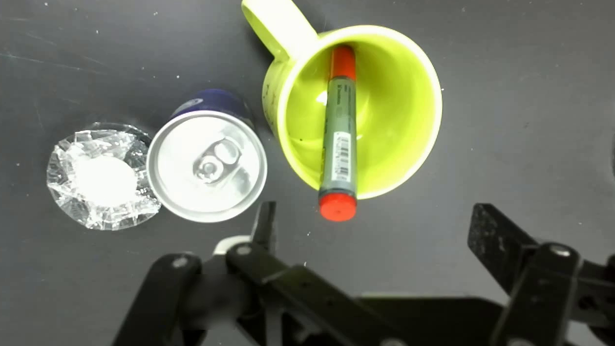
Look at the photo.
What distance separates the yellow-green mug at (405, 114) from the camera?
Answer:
20.9 cm
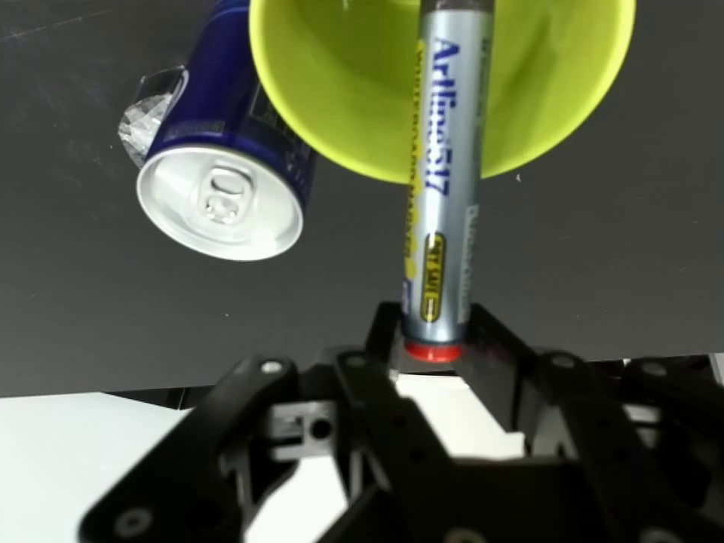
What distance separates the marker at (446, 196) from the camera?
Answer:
13.7 cm
